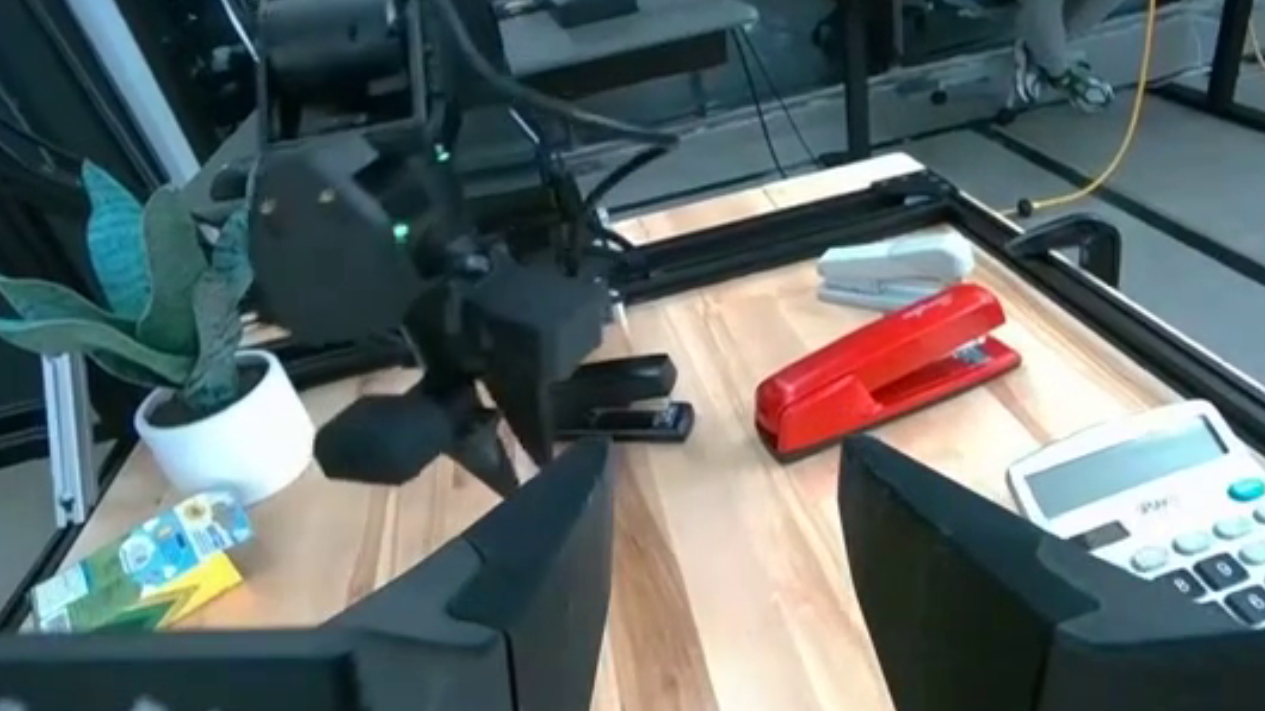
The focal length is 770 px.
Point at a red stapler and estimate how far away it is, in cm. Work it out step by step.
Pixel: (912, 359)
Edge pixels: (757, 424), (1003, 319)
Span in the image = sqrt((1003 - 757)^2 + (424 - 319)^2) = 267 px
True span: about 17.0 cm
Depth = focal length * true span / span in the image = 770 * 17.0 / 267 = 49.0 cm
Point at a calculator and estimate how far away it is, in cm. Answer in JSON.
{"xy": [1151, 487], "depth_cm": 36.6}
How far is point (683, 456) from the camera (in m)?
0.490
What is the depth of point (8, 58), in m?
2.488
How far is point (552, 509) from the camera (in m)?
0.079
